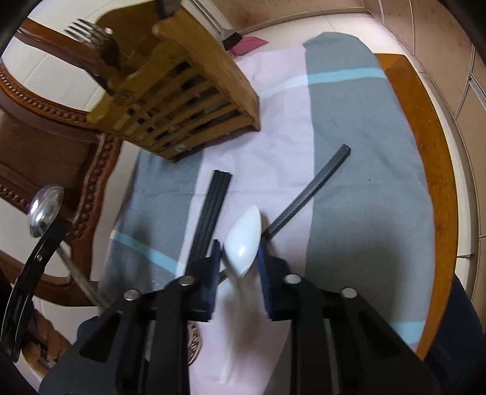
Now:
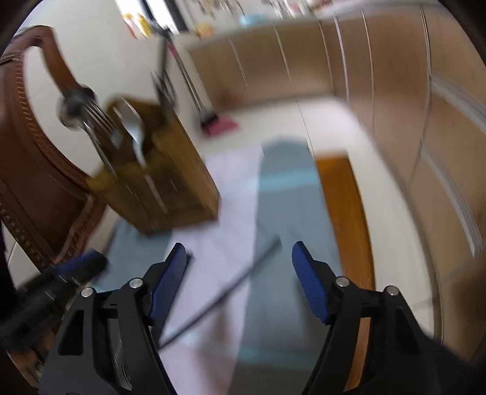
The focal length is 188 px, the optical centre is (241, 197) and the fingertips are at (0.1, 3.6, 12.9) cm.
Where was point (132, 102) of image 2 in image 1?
[124, 9]
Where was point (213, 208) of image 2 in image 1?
[252, 114]
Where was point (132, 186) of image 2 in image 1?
[140, 102]
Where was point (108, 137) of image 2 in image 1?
[98, 54]
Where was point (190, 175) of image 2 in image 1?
[213, 66]
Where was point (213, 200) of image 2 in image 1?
[251, 104]
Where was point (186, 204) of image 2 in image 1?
[216, 112]
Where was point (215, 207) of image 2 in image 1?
[255, 112]
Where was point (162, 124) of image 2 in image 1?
[164, 18]
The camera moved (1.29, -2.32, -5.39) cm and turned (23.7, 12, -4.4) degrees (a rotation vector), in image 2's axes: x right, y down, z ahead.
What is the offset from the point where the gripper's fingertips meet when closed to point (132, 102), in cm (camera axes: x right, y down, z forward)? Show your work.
In image 1: (124, 9)
Lens distortion: too large to triangulate
Depth ≈ 17.2 cm
Right of the camera ≈ -12.7 cm
Down from the camera ≈ -11.1 cm
Offset = (right, down, depth) - fingertips = (-12.7, -11.1, 17.2) - (0.1, 3.6, 12.9) = (-12.8, -14.7, 4.3) cm
Would closing now pinch that exact spot? no
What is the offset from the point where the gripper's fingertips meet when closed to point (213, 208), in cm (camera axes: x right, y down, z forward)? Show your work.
In image 1: (252, 114)
Lens distortion: too large to triangulate
Depth ≈ 24.4 cm
Right of the camera = (x - centre x) × depth / focal length = (213 - 241) × 24.4 / 188 = -3.6 cm
Down from the camera = (y - centre y) × depth / focal length = (208 - 197) × 24.4 / 188 = 1.4 cm
Offset = (right, down, depth) - fingertips = (-3.6, 1.4, 24.4) - (0.1, 3.6, 12.9) = (-3.7, -2.2, 11.5) cm
Would closing now pinch that exact spot? no
